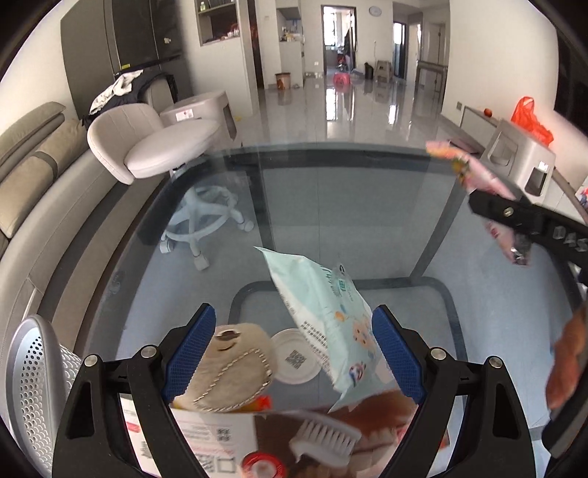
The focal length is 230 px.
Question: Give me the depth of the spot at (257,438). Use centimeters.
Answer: ~8.4 cm.

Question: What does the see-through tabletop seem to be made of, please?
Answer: It seems to be made of glass.

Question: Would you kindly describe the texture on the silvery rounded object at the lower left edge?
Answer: Its surface is covered with many small holes or dots.

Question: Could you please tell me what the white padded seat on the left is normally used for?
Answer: It is normally used for sitting on.

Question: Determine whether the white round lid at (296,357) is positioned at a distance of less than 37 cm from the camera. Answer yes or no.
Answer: Yes.

